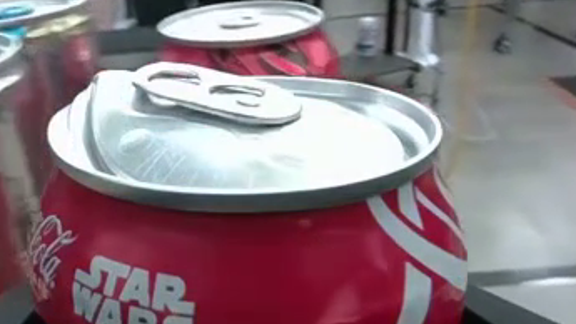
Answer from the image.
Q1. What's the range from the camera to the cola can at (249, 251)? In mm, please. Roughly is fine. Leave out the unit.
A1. 64

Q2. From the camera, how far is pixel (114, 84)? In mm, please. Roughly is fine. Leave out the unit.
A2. 83

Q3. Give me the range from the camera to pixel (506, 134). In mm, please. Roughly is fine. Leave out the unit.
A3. 2728

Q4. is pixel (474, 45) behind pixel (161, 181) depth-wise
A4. Yes

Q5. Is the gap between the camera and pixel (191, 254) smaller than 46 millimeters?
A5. No

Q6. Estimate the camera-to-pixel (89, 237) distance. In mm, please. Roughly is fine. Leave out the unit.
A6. 67

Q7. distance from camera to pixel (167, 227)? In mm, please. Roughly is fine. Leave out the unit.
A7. 64

